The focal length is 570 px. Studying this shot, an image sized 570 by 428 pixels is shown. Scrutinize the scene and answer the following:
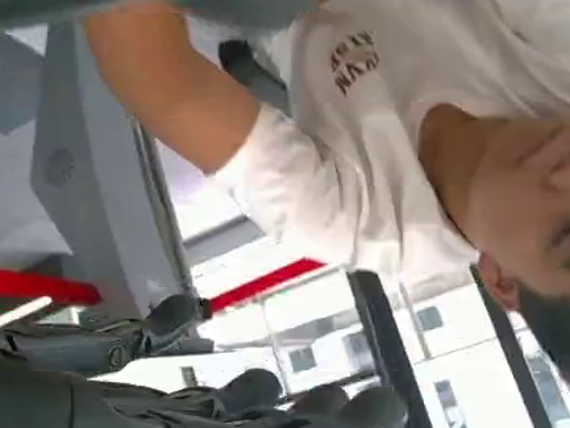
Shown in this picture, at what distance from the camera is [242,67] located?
3.134ft

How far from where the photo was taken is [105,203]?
1.212 meters

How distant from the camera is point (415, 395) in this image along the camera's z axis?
9.907 ft

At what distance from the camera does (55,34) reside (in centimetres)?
138.4

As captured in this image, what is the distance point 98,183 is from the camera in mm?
1222

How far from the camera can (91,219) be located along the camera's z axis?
1208 mm

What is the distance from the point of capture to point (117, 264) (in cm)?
115.7

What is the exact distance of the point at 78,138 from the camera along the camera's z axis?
1275 mm
